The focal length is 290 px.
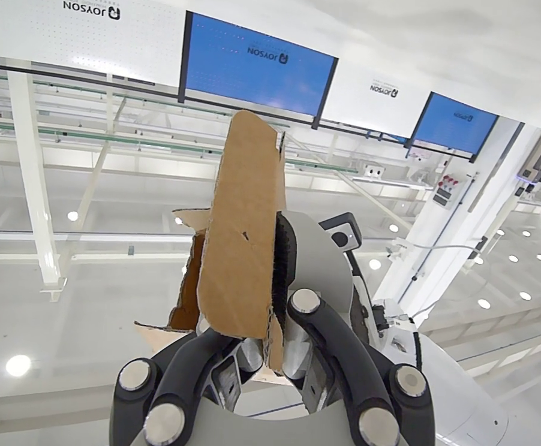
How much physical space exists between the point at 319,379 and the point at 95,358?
4001 millimetres

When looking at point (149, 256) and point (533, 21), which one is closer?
point (533, 21)

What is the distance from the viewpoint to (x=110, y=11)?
1.882 m

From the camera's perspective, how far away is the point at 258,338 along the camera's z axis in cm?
8.0

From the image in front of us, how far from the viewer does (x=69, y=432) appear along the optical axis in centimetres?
287.7

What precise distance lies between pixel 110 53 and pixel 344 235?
8.001 ft

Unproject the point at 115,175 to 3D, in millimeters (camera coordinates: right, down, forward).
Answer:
(-2432, -736, 4594)

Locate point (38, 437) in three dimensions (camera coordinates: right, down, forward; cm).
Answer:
(-231.7, 213.1, 280.1)

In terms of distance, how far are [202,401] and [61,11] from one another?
8.639 feet

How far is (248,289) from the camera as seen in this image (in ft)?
0.276

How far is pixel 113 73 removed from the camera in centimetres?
213.7

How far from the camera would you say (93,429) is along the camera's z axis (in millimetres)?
2927

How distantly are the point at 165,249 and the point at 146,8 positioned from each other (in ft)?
9.583

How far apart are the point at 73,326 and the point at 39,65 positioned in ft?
8.933

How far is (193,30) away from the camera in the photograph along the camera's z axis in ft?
6.631

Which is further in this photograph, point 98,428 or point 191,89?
point 98,428

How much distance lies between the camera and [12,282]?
349.3cm

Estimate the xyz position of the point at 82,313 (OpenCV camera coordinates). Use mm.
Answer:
(-2235, 1057, 3476)

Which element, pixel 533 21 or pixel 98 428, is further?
pixel 98 428

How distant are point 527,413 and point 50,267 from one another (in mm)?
6103

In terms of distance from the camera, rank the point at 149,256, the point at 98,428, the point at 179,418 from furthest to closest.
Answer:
the point at 149,256 → the point at 98,428 → the point at 179,418

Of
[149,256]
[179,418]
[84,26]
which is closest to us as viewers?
[179,418]

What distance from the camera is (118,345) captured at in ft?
11.029
